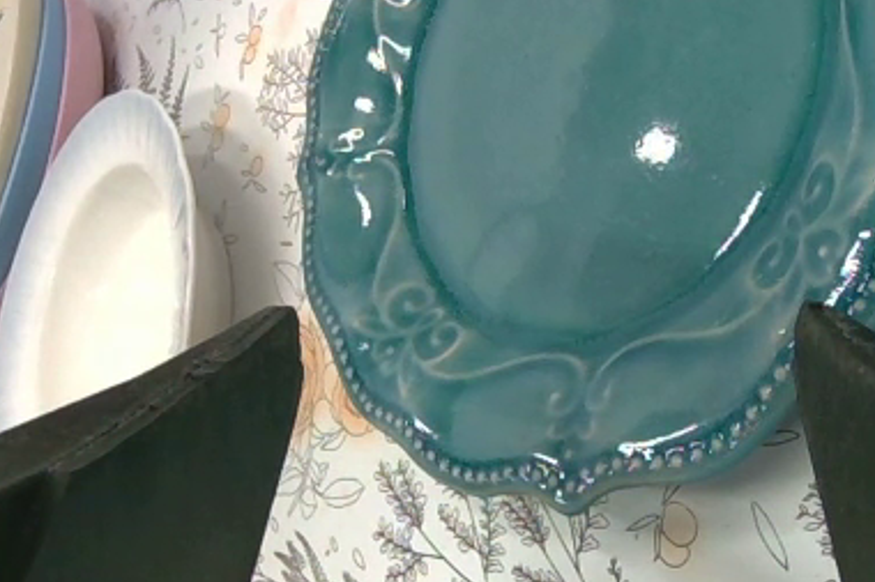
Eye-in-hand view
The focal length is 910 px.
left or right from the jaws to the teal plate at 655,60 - right
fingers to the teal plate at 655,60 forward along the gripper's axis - 7.9 cm
